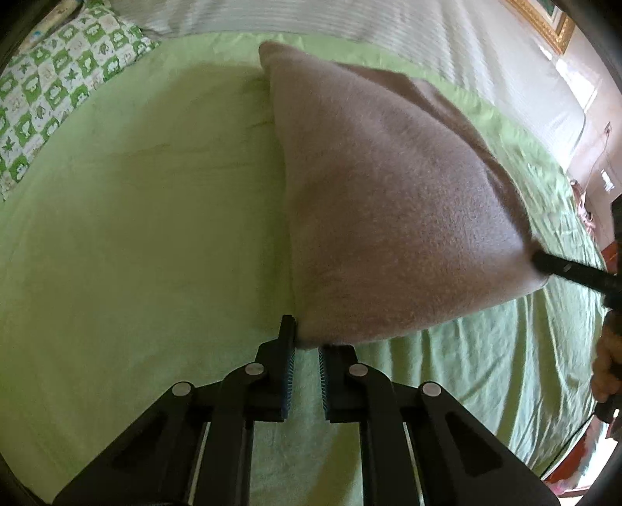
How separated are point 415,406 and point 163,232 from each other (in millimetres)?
169

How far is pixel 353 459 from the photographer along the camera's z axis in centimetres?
10.4

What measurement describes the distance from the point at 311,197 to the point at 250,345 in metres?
0.089

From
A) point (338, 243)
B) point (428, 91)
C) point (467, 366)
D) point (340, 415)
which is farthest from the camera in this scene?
point (428, 91)

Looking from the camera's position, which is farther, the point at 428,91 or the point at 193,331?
the point at 428,91

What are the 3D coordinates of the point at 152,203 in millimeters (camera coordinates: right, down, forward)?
(-116, -44, 149)

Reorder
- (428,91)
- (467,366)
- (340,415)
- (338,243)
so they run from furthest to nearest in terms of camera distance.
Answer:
(428,91), (467,366), (338,243), (340,415)

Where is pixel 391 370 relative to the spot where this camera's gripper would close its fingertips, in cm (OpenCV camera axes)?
(5.3, 3.3, 0.2)

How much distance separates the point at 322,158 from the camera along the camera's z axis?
128 millimetres

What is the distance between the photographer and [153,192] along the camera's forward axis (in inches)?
6.03

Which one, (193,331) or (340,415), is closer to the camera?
(340,415)

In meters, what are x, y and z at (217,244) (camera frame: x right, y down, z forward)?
(-0.057, -0.011, 0.146)

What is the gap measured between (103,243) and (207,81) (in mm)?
224

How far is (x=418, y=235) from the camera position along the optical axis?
0.113m

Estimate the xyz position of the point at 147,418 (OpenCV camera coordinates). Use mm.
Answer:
(-49, 48, 49)

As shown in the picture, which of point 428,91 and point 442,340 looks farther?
point 428,91

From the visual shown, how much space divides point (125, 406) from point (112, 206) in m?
0.148

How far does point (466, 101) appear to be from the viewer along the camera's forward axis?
12.78 inches

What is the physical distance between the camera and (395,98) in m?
0.163

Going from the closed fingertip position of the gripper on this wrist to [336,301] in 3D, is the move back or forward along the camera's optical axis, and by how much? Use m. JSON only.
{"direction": "back", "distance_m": 0.024}

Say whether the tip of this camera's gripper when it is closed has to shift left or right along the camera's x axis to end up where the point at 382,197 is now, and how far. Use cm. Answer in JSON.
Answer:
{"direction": "right", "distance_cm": 4.0}

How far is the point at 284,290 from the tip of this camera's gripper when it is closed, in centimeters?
2.5

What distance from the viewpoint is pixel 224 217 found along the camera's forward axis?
0.155 m

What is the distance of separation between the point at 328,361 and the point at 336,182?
0.289 feet

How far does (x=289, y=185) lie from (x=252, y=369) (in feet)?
0.334

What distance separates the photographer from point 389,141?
5.35 inches

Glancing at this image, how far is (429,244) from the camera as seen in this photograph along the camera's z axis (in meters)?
0.112
